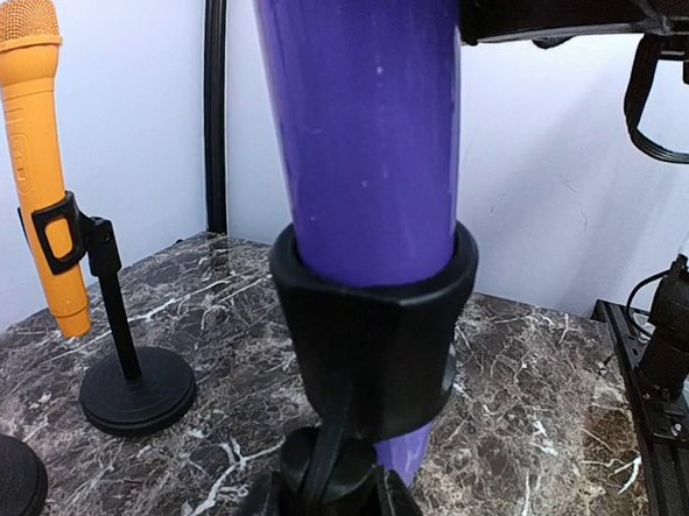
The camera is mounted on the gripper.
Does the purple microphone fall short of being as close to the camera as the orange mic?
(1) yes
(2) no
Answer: 2
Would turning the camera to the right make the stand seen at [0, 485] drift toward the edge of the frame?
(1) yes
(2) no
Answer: 1
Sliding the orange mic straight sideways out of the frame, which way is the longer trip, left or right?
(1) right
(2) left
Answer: 1
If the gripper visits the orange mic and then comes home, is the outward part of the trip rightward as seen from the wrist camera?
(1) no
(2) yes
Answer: 1
